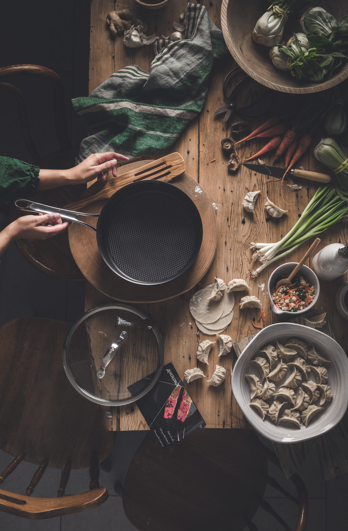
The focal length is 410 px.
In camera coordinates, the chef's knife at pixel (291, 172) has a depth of 105.1 cm.
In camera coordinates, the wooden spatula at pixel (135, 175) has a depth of 101.6 cm.
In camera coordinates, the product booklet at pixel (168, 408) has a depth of 98.3 cm.
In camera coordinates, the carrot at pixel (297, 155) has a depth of 104.3 cm.
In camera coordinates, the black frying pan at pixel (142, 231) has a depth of 98.8 cm.
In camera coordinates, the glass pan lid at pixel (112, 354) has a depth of 94.9 cm.
